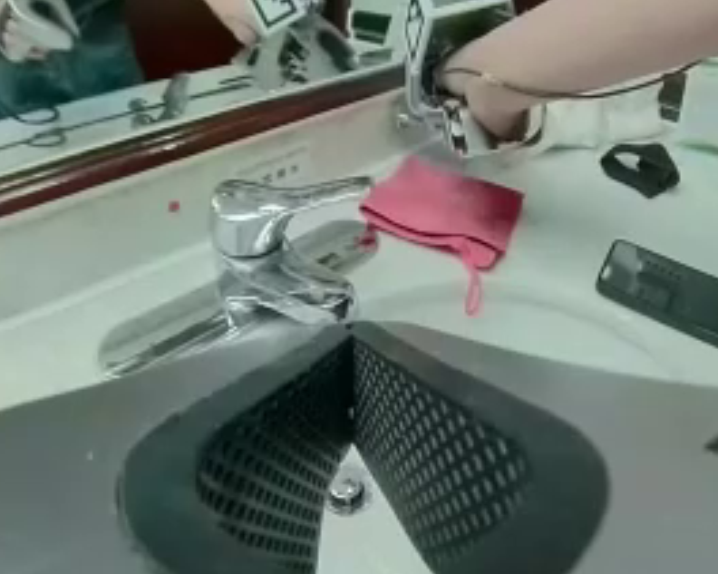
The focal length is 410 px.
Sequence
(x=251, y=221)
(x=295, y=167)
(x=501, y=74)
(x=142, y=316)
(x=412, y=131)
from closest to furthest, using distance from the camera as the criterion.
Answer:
1. (x=501, y=74)
2. (x=251, y=221)
3. (x=142, y=316)
4. (x=295, y=167)
5. (x=412, y=131)

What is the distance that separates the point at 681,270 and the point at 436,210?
0.251m

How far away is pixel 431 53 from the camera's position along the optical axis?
28.0 centimetres

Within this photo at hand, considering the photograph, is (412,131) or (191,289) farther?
(412,131)

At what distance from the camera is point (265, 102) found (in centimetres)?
36.0

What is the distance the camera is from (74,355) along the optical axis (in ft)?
1.007

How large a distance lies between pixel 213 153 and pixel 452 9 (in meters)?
0.244

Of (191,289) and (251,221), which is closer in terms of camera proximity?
(251,221)

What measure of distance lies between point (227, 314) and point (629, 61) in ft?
1.108

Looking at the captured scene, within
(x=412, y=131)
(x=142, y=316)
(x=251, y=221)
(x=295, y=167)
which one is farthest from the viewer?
(x=412, y=131)

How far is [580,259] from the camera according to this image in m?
0.394

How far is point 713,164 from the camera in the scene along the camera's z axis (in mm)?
514

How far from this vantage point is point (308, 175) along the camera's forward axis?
1.469 ft

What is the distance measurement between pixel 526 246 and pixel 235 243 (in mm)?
284

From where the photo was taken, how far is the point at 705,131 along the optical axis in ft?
1.716

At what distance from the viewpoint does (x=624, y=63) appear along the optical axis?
0.642ft

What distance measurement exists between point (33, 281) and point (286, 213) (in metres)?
0.234

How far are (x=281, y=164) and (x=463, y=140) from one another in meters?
0.199

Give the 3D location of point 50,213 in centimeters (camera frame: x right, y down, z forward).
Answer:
(-24.6, -4.0, 28.4)

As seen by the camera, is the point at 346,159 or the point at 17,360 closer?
the point at 17,360

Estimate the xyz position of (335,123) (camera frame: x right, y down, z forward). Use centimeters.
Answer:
(-2.6, -17.8, 43.2)

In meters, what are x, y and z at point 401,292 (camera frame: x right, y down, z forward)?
(0.037, 0.006, 0.378)

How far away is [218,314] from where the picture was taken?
13.49 inches
